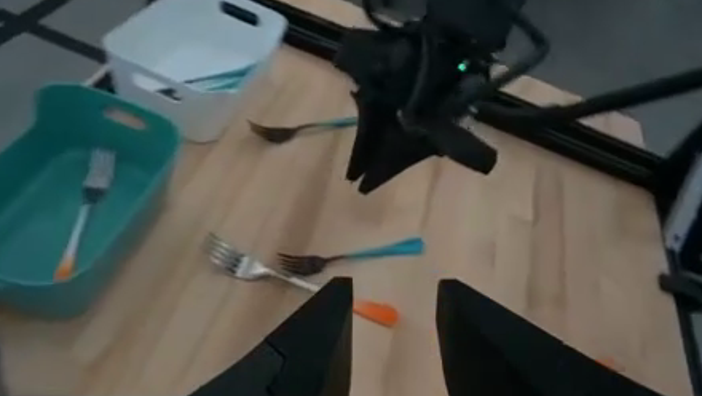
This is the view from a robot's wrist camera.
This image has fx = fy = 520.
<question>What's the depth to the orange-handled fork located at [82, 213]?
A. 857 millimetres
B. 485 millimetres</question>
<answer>B</answer>
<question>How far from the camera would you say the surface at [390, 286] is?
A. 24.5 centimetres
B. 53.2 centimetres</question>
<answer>B</answer>
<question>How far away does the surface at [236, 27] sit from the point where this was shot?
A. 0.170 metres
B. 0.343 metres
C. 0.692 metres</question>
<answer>C</answer>
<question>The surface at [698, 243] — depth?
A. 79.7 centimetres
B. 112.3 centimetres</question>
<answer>A</answer>
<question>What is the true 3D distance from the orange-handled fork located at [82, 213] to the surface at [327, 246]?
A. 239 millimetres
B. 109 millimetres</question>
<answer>A</answer>
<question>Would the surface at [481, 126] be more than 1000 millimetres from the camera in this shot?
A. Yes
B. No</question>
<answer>B</answer>
